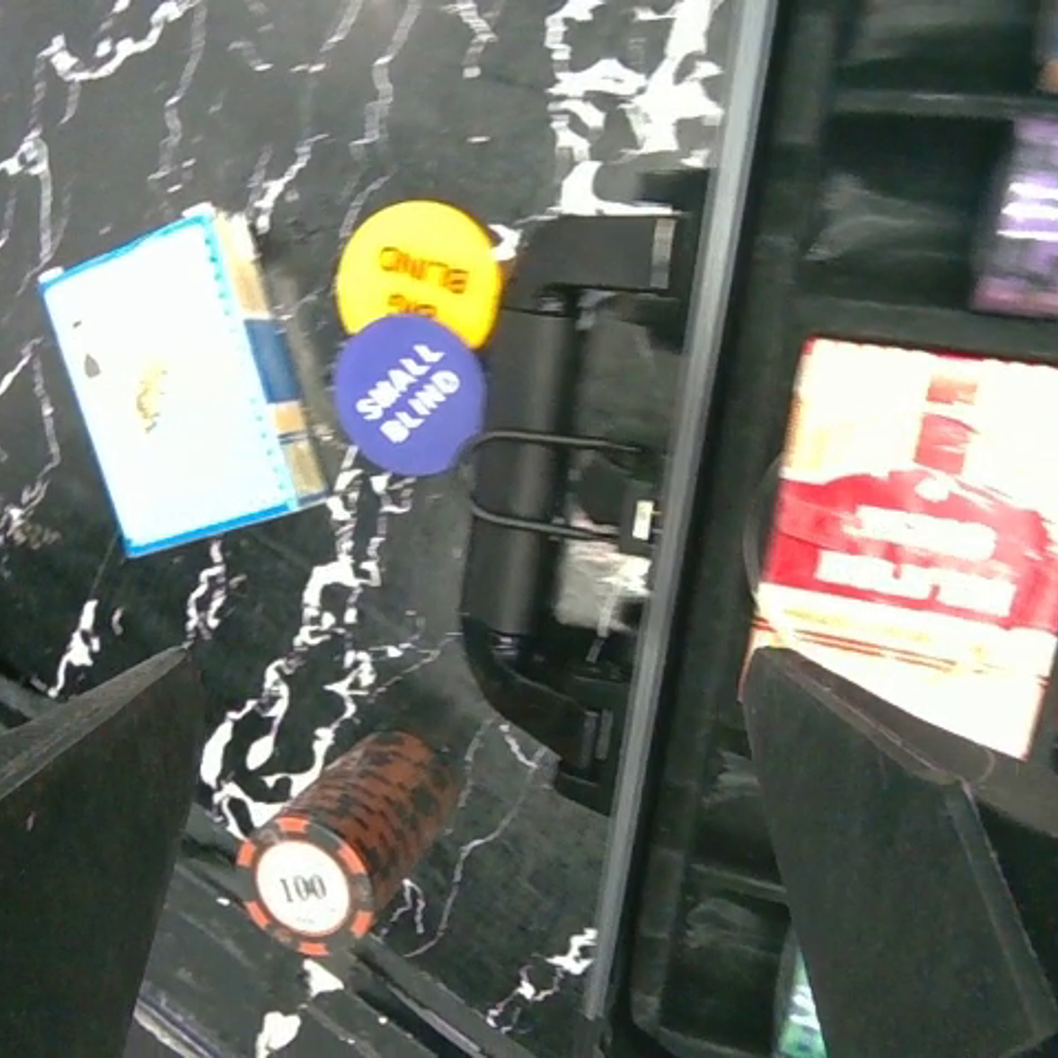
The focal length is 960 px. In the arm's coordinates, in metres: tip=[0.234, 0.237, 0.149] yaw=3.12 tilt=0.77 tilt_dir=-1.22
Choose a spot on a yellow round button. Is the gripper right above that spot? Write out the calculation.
Yellow round button: pixel (419, 265)
Where the gripper would land: (592, 539)
Error right in the picture ≈ -0.056 m
Error up in the picture ≈ 0.074 m
Picture right, in the arm's axes = (cos(yaw), sin(yaw)) = (cos(3.12), sin(3.12)) = (-1.000, 0.022)
Picture up, in the arm's axes = (-sin(yaw), cos(yaw)) = (-0.022, -1.000)
Move = error right · picture right + error up · picture up = -0.056 · (-1.000, 0.022) + 0.074 · (-0.022, -1.000) = (0.054, -0.075) m
New position = tip + move = (0.234, 0.237) + (0.054, -0.075) = (0.288, 0.162) m
Length of the move = √(0.054² + (-0.075)²) = 0.092 m
Lined up (within 0.02 m)? 0.092 ≥ 0.02, so no
